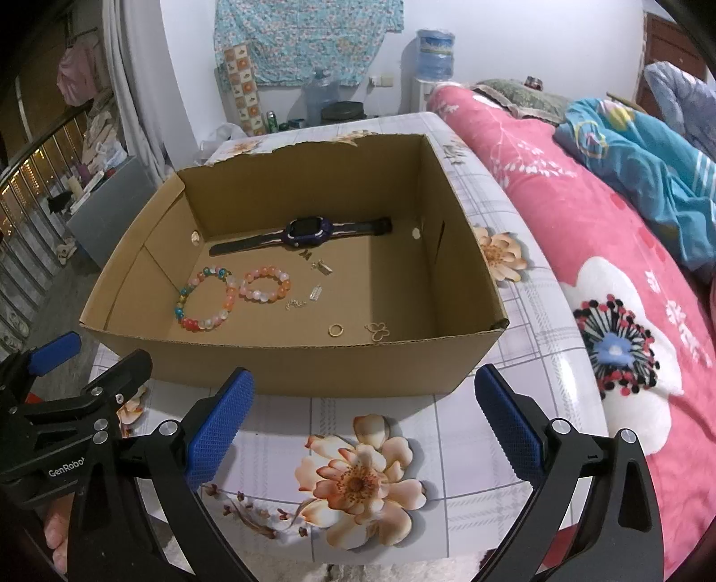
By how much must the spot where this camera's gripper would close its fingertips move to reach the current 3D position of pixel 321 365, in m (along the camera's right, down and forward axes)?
(-0.024, 0.000, 0.006)

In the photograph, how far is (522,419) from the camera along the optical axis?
69 mm

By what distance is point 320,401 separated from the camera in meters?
0.21

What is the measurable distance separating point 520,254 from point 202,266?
0.38m

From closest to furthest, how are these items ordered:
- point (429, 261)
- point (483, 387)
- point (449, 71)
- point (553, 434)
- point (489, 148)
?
1. point (553, 434)
2. point (483, 387)
3. point (429, 261)
4. point (489, 148)
5. point (449, 71)

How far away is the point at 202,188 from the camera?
271 millimetres

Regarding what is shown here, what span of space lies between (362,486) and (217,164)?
13.35 inches

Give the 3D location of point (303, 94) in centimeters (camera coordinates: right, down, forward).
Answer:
(-45.0, -142.2, 154.6)

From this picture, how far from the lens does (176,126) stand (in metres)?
1.18

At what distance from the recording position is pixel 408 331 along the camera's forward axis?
23.7 centimetres

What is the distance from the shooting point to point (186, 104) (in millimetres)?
1100

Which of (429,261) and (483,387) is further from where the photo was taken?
(429,261)

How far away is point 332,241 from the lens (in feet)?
1.01

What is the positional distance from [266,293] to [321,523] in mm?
215

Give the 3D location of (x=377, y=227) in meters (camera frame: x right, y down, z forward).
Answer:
(0.012, -0.076, 0.310)

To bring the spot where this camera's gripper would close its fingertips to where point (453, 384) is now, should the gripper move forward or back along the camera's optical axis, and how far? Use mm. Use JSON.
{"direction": "forward", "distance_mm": 53}

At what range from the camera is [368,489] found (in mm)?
164

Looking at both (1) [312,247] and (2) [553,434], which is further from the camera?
(1) [312,247]

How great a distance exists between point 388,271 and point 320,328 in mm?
90

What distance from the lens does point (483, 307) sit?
0.13 m

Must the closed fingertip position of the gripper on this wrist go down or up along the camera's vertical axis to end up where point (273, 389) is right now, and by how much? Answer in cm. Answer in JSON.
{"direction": "down", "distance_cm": 3.5}

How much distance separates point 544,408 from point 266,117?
2179 mm

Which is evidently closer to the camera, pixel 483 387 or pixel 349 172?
pixel 483 387

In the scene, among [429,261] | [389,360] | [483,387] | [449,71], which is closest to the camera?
[483,387]

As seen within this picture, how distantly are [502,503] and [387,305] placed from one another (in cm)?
20.0

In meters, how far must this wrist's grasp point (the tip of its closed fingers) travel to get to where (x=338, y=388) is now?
0.06

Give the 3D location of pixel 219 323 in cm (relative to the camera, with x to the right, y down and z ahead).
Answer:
(-14.9, 3.0, 25.0)
